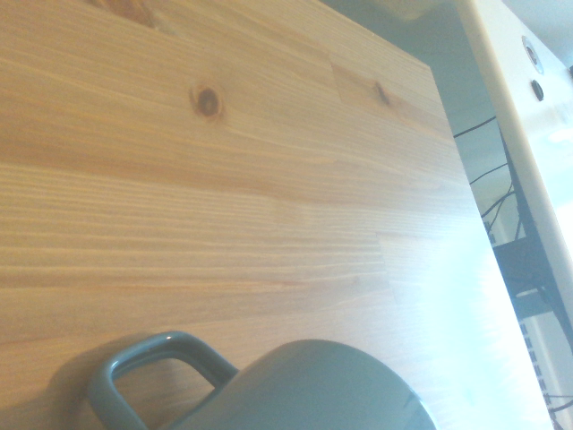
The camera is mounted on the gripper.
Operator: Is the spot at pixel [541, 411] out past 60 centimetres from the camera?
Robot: no
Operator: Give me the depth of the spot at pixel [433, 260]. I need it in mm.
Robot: Looks like 384 millimetres.
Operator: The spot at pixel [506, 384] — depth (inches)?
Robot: Close to 15.5 inches.
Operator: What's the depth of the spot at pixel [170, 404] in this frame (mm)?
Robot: Looks like 192 millimetres.
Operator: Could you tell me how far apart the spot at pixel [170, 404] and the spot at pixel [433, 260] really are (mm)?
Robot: Estimated: 244 millimetres.
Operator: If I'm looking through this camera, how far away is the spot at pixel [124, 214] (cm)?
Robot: 20.6 centimetres.
